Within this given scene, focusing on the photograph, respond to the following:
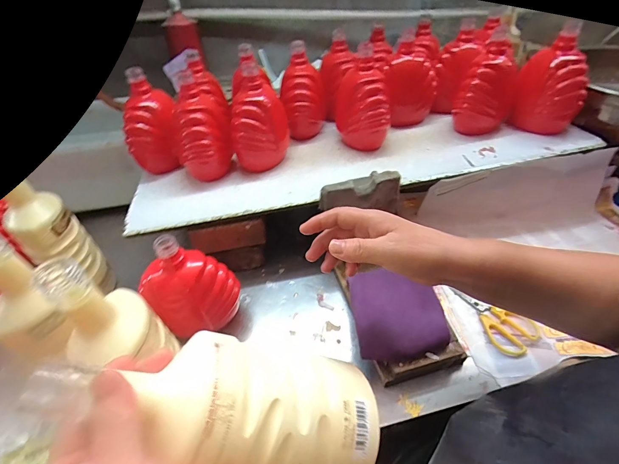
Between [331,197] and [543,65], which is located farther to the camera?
[543,65]

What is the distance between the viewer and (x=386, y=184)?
0.484 meters

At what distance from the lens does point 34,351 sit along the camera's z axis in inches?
12.44

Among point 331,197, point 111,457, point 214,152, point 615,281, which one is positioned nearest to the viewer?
point 111,457

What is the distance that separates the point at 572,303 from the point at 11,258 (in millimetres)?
534

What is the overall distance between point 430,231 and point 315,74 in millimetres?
438

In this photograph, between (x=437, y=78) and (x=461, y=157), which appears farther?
(x=437, y=78)

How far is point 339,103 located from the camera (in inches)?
24.55

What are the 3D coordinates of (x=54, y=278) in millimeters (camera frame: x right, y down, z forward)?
(-196, 35, 247)

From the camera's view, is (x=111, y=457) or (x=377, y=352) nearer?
(x=111, y=457)

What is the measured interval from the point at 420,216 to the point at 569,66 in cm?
34.9

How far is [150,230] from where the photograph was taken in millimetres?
475

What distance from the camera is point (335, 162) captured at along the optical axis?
0.590 metres

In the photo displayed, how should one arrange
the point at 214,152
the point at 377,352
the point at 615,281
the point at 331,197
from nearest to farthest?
1. the point at 615,281
2. the point at 377,352
3. the point at 331,197
4. the point at 214,152

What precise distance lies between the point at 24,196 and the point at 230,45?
0.618m

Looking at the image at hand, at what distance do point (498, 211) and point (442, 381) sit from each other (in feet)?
1.153

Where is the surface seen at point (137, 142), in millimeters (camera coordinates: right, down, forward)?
(-286, -150, 534)

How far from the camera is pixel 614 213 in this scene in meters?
0.611

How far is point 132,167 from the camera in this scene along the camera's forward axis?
0.615m

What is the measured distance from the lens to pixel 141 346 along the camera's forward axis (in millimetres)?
300

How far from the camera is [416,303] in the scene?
424mm

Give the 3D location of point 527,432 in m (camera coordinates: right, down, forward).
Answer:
(0.155, 0.143, 0.229)

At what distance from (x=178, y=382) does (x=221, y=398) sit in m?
0.029
